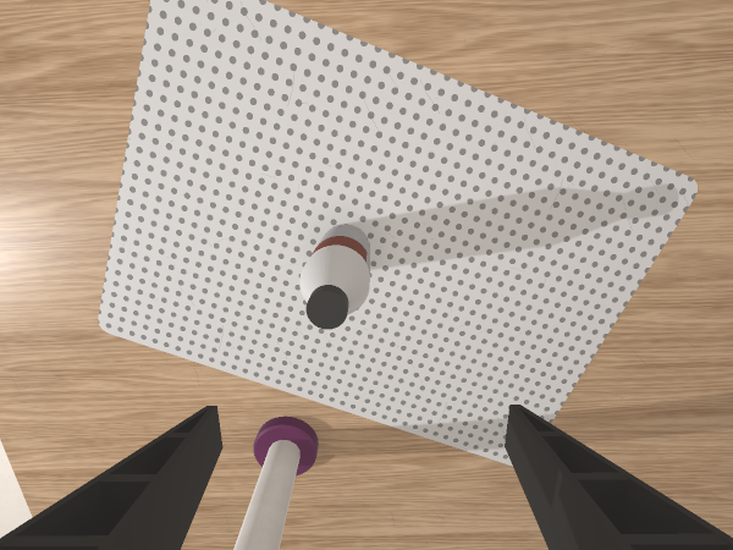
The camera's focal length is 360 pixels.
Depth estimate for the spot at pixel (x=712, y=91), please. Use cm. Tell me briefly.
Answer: Looks like 38.5 centimetres.
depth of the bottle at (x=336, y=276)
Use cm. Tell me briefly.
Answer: Somewhere near 28.3 centimetres.
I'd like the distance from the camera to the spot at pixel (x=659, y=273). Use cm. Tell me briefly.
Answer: Maybe 44.5 centimetres.
